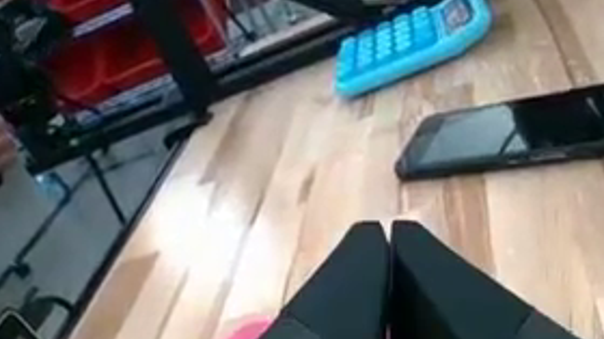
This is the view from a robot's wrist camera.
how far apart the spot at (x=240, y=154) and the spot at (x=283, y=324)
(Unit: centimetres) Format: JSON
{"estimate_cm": 62.0}

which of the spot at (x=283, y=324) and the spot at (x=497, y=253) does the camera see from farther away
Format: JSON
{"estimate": "spot at (x=497, y=253)"}

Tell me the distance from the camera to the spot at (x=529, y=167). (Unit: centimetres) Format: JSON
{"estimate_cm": 44.1}

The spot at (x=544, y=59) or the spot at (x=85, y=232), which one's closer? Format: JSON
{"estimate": "spot at (x=544, y=59)"}

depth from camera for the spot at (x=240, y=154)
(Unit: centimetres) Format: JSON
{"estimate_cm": 68.8}

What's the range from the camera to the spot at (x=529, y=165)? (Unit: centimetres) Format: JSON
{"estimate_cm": 44.3}

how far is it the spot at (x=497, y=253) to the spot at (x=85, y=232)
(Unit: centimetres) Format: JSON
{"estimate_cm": 327.9}

